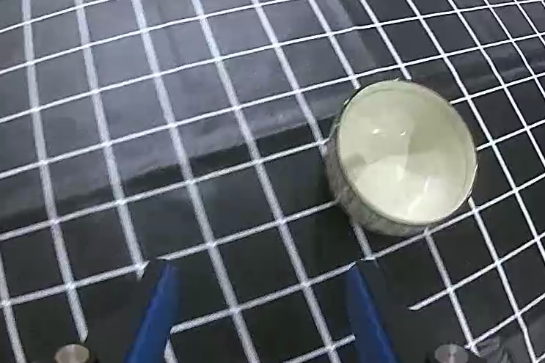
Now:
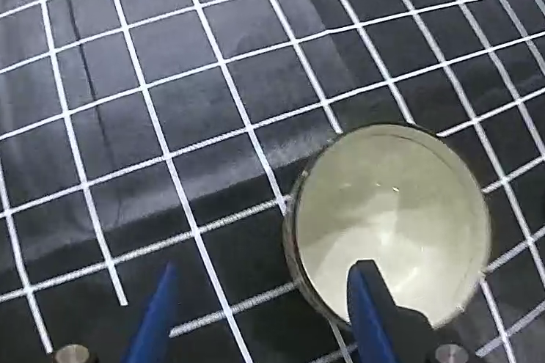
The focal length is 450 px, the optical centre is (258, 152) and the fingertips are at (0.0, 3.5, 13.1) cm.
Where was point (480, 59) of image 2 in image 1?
[473, 53]
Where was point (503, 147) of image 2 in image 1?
[493, 116]
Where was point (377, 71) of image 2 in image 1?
[392, 58]
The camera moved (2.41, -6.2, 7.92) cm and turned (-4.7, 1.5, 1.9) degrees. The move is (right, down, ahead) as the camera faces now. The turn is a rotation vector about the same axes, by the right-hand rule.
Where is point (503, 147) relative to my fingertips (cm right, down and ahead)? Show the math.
Match in image 1: (493, 116)
Lens distortion: large, but it mostly cancels out here
Corrected for the turn = (493, 116) rotated by (4.7, -1.5, -1.9) degrees = (479, 72)
Shift in y = 72 − 147 = -75 px
Pixels from centre = 72 − 152 = -80 px
Depth = (focal length × move down − pixels from centre × move ahead) ÷ shift = (450 × (-6.2) − (-80) × 7.92) ÷ (-75) = (-2790 − (-633.6)) ÷ (-75) = -2156.4 ÷ (-75) = 28.8 cm
Right of the camera ≈ 17.6 cm
Down from the camera ≈ -0.4 cm
Offset = (right, down, depth) − fingertips = (17.6, -0.4, 28.8) − (0.0, 3.5, 13.1) = (17.6, -3.9, 15.7) cm
Would closing now pinch that exact spot? no
